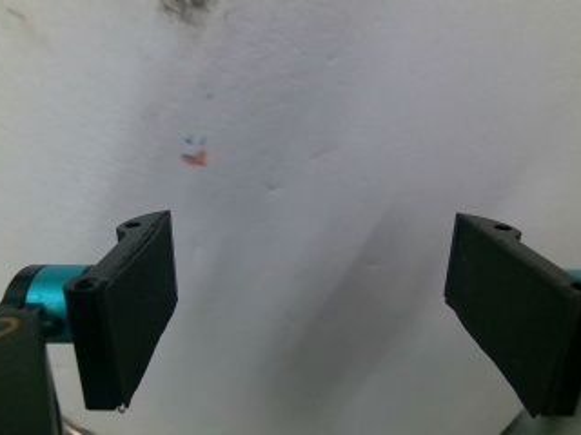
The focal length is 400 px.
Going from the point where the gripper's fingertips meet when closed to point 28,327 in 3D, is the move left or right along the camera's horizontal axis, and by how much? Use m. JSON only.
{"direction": "left", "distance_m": 0.048}

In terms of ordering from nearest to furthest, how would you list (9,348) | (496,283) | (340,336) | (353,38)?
(9,348), (496,283), (353,38), (340,336)

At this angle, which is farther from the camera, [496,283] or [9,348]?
[496,283]

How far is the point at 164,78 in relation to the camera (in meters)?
0.130

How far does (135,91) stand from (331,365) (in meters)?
0.119

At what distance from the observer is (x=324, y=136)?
0.418ft

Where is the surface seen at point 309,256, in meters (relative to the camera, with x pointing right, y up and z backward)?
(0.006, -0.013, -0.137)

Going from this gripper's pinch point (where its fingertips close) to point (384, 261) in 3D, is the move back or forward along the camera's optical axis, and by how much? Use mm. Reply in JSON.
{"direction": "forward", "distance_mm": 20}

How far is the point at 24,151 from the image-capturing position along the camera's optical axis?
14.3 cm

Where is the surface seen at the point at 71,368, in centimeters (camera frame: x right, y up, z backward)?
(-9.2, -6.4, -16.0)

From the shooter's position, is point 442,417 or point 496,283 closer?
point 496,283

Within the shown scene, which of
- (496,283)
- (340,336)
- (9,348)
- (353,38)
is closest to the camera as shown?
(9,348)

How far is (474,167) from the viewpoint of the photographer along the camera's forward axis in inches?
4.85

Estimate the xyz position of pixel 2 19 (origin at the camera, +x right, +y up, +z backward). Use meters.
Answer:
(-0.102, 0.070, -0.134)

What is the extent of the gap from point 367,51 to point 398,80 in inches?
0.51

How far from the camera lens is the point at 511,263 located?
8.1 centimetres

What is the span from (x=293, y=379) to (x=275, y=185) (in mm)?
74

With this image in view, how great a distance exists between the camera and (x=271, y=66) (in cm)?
12.5

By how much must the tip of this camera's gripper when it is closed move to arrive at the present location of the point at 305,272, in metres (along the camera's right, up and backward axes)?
(0.001, -0.012, -0.024)

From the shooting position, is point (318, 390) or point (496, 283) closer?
point (496, 283)

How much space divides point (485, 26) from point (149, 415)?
0.604 feet

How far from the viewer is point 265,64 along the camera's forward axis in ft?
0.410

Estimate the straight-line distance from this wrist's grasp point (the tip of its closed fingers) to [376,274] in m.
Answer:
0.034

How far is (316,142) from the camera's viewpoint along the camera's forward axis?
0.128 meters

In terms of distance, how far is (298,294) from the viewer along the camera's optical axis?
0.460 ft

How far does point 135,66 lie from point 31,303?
0.089 meters

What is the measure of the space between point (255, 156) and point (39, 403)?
0.317 feet
